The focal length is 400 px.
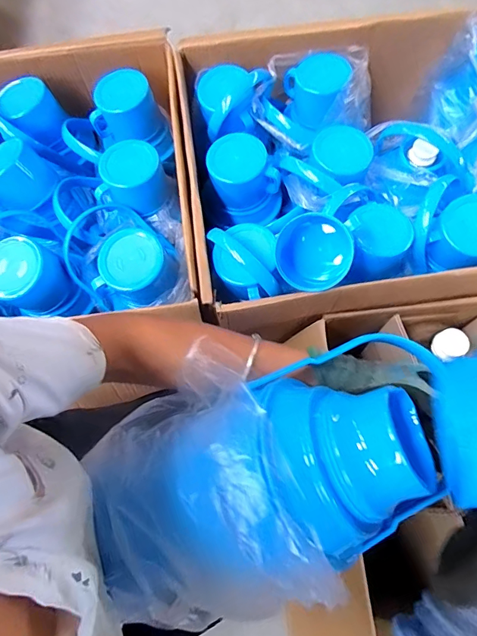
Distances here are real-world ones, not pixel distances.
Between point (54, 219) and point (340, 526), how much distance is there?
0.685 metres

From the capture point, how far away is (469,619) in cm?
24.3

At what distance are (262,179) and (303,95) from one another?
19.9cm

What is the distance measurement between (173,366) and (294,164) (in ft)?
1.497

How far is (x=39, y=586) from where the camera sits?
0.213 meters

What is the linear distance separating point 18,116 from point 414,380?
30.17 inches

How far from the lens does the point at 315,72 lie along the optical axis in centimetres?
74.8

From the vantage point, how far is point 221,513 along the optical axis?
27.2cm

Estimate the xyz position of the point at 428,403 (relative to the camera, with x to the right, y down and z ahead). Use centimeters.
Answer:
(17.2, 7.7, 36.7)

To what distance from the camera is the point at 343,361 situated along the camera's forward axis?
1.299 ft

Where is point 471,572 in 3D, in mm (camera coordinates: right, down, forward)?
(146, 159, 253)

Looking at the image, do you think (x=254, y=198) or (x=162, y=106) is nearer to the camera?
(x=254, y=198)

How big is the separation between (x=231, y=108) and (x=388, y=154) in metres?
0.307

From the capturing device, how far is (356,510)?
298 mm

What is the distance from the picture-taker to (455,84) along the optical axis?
0.793 meters

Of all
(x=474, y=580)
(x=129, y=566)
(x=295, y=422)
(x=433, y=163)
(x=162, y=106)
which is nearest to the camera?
(x=474, y=580)

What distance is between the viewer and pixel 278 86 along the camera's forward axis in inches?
31.78

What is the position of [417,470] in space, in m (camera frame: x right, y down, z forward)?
(0.128, 0.109, 0.289)

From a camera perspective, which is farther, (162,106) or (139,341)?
(162,106)

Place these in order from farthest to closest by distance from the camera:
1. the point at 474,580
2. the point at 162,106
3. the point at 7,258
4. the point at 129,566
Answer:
the point at 162,106, the point at 7,258, the point at 129,566, the point at 474,580

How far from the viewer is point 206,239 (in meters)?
0.615

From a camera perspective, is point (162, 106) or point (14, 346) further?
point (162, 106)

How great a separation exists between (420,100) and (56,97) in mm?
754
